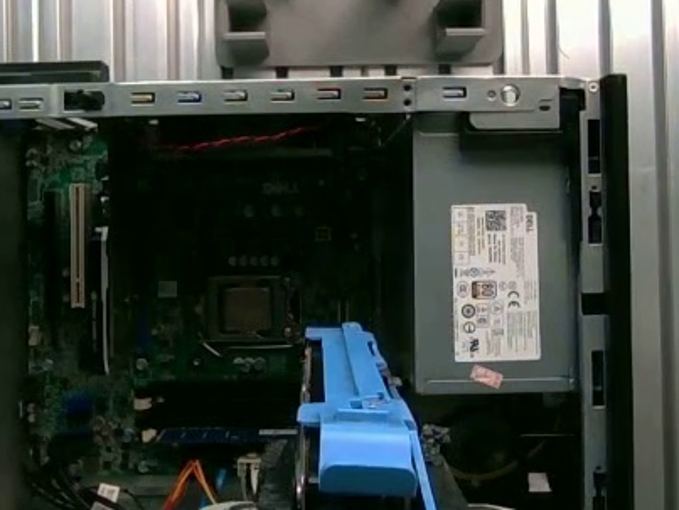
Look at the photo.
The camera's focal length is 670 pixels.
the depth at the point at x=91, y=340 (inches)? Just the number.
18.3
Which one is more distant from the lens: the point at x=408, y=157 or the point at x=56, y=394?
point at x=56, y=394
Which of the point at x=521, y=42 and the point at x=479, y=386 is at the greater distance from the camera?
point at x=521, y=42
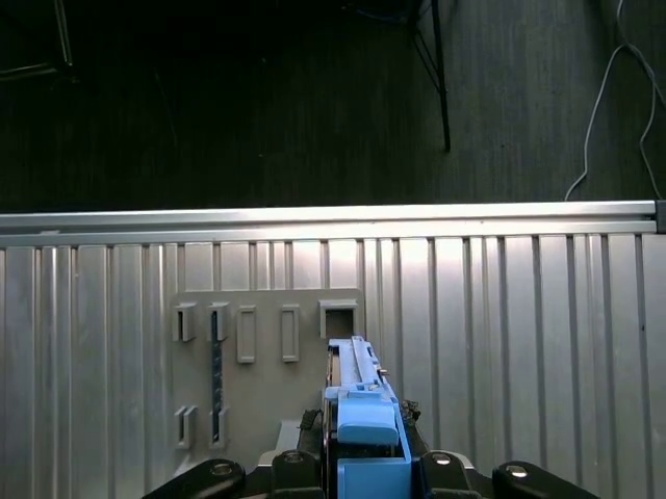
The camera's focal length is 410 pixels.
the depth at the point at x=56, y=59 (inches)? Just the number.
42.9
Which one is more distant from the lens: the point at x=178, y=117 or the point at x=188, y=475?
point at x=178, y=117
Which of the point at x=313, y=201 and the point at x=469, y=346 is at the greater distance from the camera?
point at x=313, y=201
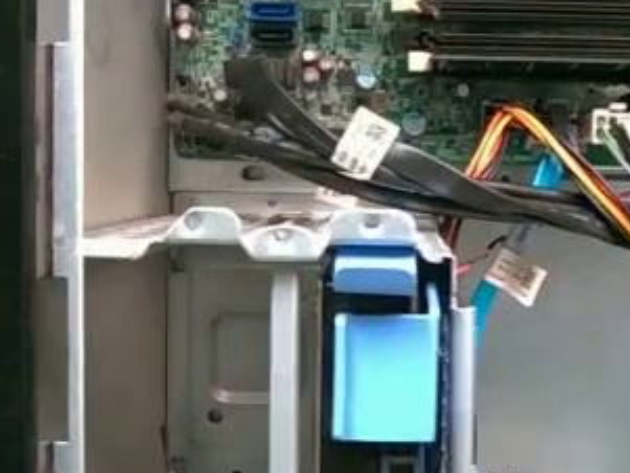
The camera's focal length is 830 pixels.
the depth at the point at x=551, y=107 (inches)? Just the number.
10.7
Which one is more distant from the lens: the point at x=616, y=99 or the point at x=59, y=323?
point at x=616, y=99
Which of the point at x=559, y=38 and the point at x=1, y=218 is at the greater distance from the camera?
point at x=559, y=38
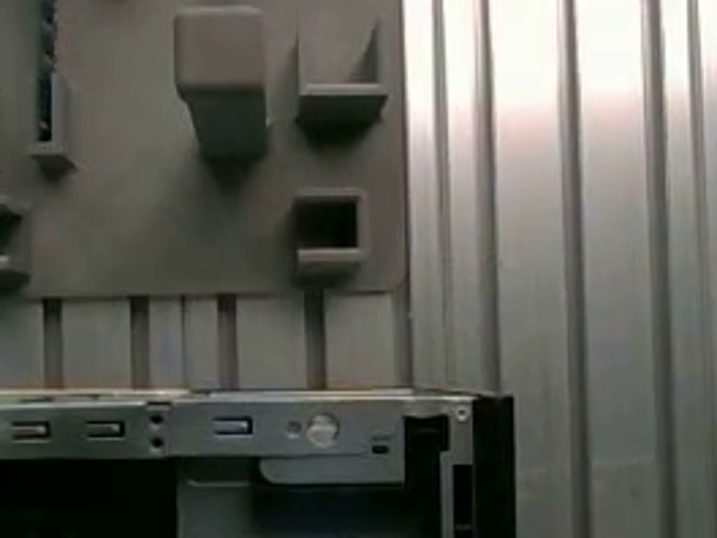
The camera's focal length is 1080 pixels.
the depth at the point at x=12, y=205 (inches)? Just the number.
17.6
Which one is more distant from the lens: the point at x=245, y=23 or the point at x=300, y=243?
point at x=300, y=243
Which of the point at x=387, y=441 and the point at x=12, y=39 is at the greater distance from the camera?
point at x=12, y=39
